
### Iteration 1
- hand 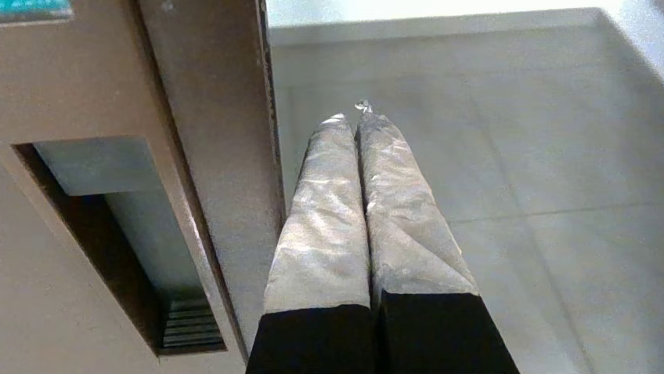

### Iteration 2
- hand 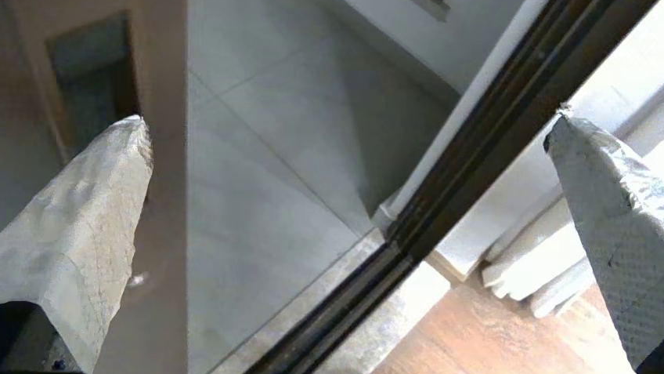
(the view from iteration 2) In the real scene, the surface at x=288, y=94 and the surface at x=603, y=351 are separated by 1.09 metres, point to point.
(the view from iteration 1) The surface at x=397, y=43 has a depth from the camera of 1.77 metres.
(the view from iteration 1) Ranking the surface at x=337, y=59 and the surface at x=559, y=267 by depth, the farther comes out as the surface at x=337, y=59.
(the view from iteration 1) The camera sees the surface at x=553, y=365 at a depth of 1.15 metres.
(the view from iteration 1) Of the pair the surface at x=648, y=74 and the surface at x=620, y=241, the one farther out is the surface at x=648, y=74.
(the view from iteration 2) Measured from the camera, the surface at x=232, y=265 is 1.22 metres away.
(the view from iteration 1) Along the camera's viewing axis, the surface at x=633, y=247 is 1.33 metres out.
